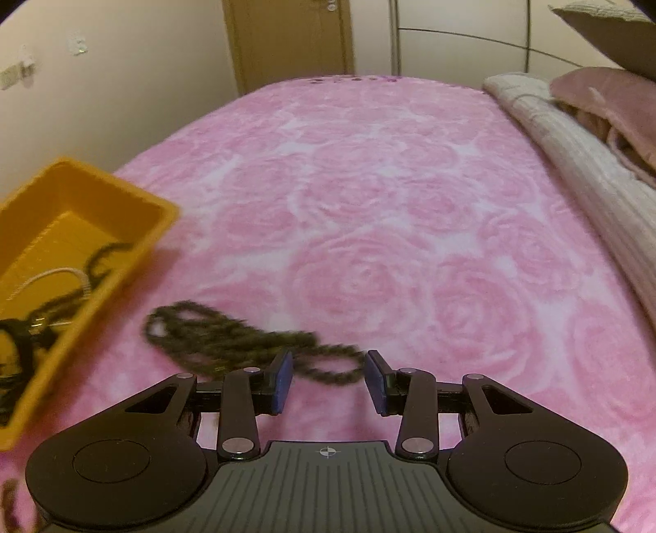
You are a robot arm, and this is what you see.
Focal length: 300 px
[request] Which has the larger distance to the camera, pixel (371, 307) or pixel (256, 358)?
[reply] pixel (371, 307)
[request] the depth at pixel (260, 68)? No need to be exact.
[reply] 1823 millimeters
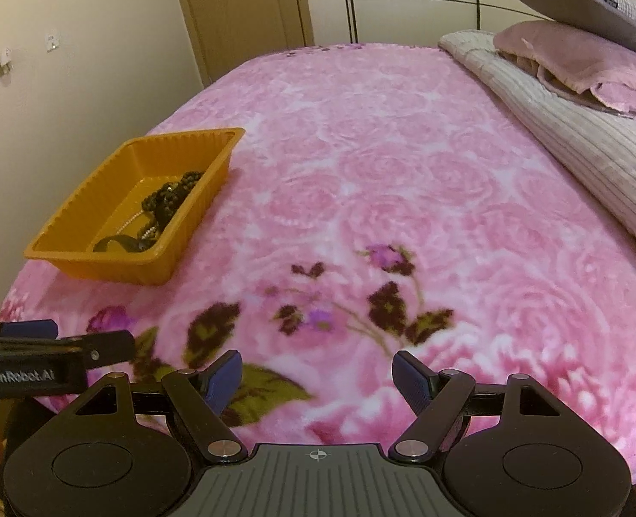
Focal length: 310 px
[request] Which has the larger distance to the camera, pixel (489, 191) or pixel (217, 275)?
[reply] pixel (489, 191)
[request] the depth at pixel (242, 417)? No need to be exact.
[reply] 194 millimeters
